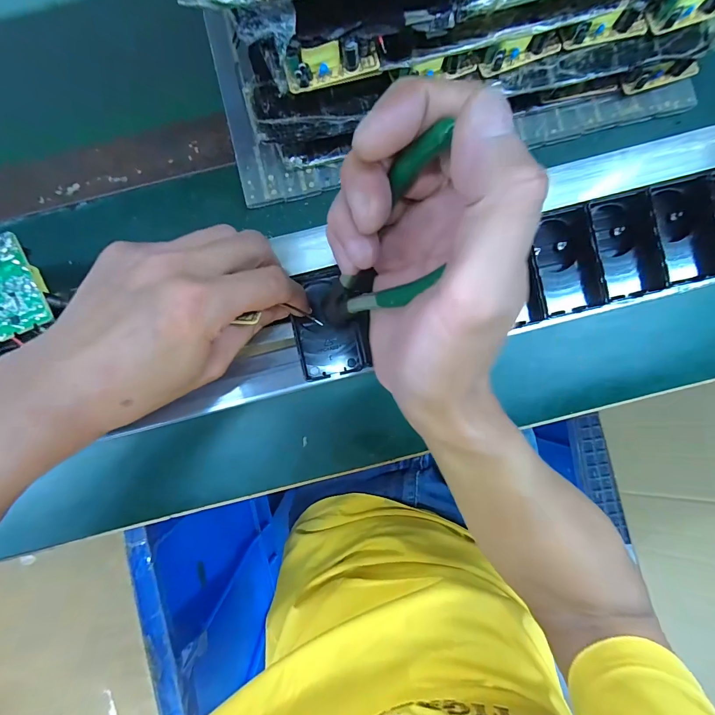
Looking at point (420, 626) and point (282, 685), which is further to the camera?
point (420, 626)

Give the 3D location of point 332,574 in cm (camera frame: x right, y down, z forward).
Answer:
(-2.6, 22.9, 37.2)

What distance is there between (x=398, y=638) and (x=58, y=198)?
18.74 inches

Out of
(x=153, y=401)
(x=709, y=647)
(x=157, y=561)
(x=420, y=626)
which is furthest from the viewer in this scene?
(x=709, y=647)

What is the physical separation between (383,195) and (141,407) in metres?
0.16

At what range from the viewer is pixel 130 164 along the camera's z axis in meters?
0.32

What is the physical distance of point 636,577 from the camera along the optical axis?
0.24 meters

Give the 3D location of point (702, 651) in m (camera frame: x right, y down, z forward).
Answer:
(0.500, 0.427, 0.512)

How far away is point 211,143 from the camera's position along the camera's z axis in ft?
1.05

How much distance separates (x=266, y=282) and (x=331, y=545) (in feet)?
1.09

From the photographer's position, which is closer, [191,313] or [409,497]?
[191,313]

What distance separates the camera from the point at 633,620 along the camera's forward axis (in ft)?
0.76

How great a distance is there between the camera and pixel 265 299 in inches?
7.47

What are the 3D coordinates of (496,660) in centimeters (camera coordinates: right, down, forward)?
(12.3, 26.9, 31.3)

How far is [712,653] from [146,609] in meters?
0.74

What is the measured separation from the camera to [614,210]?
25.6 cm

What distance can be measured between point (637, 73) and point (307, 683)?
21.13 inches

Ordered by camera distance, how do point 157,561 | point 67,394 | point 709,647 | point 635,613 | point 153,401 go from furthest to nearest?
point 709,647 > point 157,561 > point 635,613 > point 153,401 > point 67,394

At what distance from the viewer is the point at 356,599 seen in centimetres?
33.0

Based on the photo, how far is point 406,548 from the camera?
0.37 m

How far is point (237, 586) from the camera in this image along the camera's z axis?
51.3 centimetres

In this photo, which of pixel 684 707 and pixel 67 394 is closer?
pixel 67 394

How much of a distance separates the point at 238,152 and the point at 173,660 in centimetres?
47.9
